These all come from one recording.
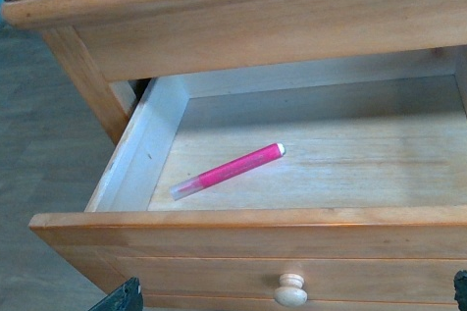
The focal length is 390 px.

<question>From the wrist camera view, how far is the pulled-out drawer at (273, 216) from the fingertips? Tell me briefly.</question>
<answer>approx 14.7 cm</answer>
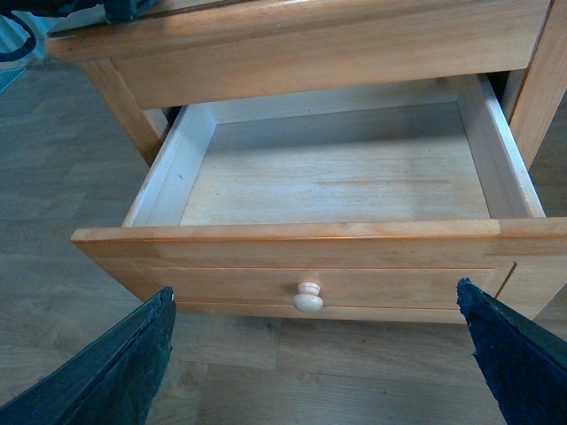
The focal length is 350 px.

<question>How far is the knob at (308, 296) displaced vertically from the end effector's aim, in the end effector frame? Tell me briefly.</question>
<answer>A correction of 12.5 cm down.</answer>
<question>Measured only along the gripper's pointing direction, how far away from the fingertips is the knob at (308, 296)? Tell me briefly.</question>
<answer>Looks like 13.6 cm.</answer>
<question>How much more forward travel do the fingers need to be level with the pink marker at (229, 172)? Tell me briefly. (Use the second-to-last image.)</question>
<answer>Around 30.4 cm forward.</answer>
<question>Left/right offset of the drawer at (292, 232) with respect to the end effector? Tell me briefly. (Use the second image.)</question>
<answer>0.2 cm to the left, approximately.</answer>
